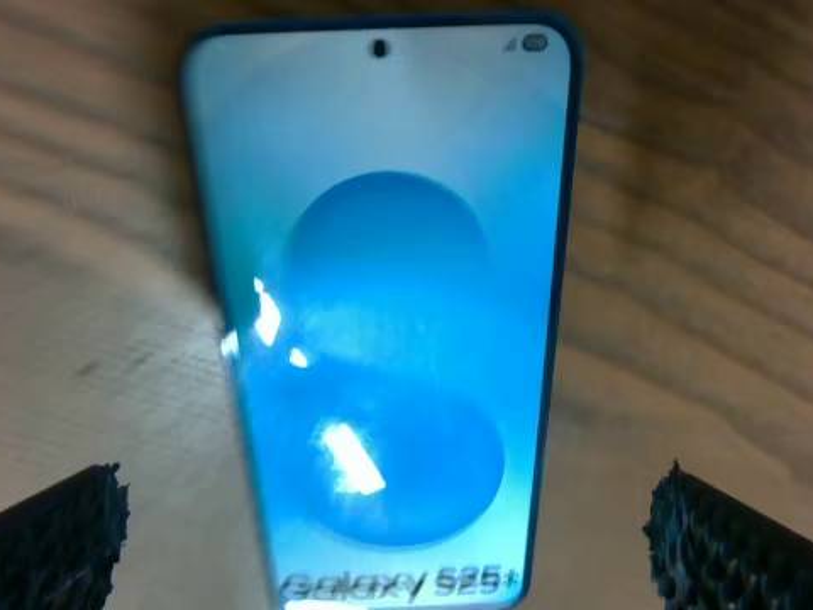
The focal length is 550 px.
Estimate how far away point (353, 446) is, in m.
0.137
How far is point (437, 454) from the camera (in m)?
0.139
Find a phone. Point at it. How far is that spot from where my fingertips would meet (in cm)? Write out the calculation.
Where the fingertips would meet: pixel (386, 500), depth ≈ 9.5 cm
Phone: pixel (381, 127), depth ≈ 10.7 cm
Forward = object depth - fingertip depth = 10.7 - 9.5 = 1.2 cm
Right of the fingertips ≈ -0.1 cm
Down from the fingertips ≈ -6.8 cm
Distance = sqrt(forward^2 + right^2 + down^2) = sqrt(1.2^2 + (-0.1)^2 + (-6.8)^2) = 6.9 cm
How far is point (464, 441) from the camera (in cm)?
13.8
